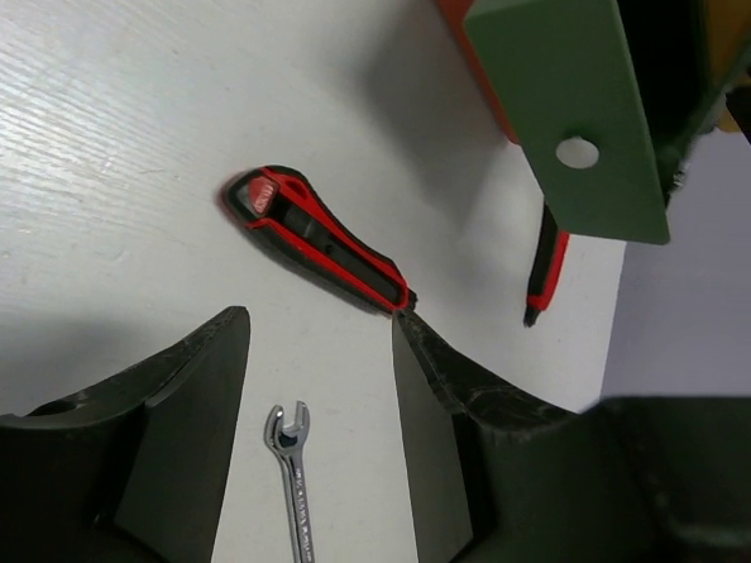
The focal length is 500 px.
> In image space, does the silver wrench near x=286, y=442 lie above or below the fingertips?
below
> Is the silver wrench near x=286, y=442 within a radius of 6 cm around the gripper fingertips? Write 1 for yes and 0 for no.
0
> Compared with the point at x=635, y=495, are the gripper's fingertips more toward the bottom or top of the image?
top
